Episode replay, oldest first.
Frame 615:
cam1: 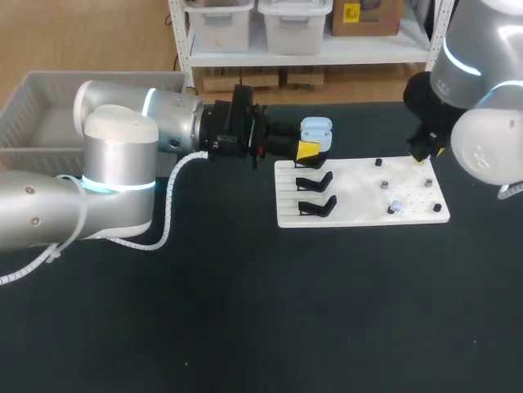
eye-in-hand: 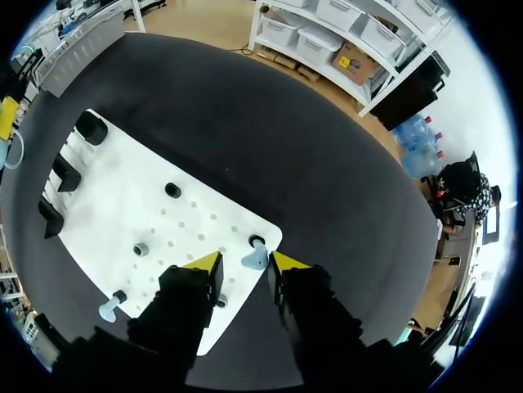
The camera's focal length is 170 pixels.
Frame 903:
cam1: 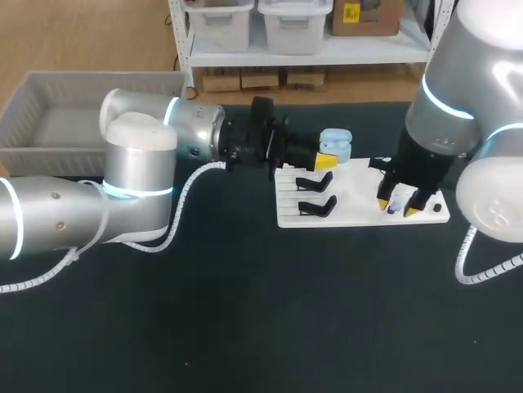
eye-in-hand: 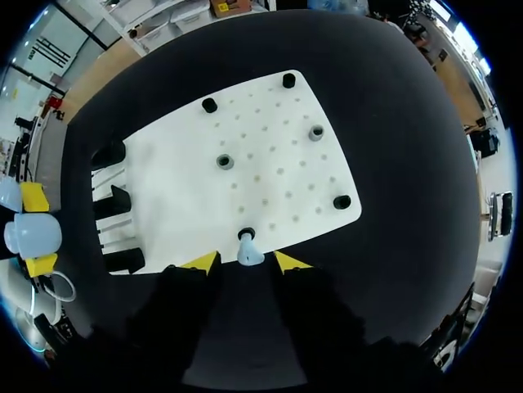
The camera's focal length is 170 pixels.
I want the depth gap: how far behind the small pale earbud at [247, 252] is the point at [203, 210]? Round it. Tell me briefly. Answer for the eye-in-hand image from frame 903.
Roughly 4 cm farther from the camera.

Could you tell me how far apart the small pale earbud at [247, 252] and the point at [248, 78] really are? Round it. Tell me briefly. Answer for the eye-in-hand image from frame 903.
That's roughly 17 cm.

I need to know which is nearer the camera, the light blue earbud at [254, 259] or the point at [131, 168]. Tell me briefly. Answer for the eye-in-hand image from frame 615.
The closer one is the light blue earbud at [254, 259].

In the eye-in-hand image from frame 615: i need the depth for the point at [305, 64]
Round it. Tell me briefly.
I'd estimate 114 cm.

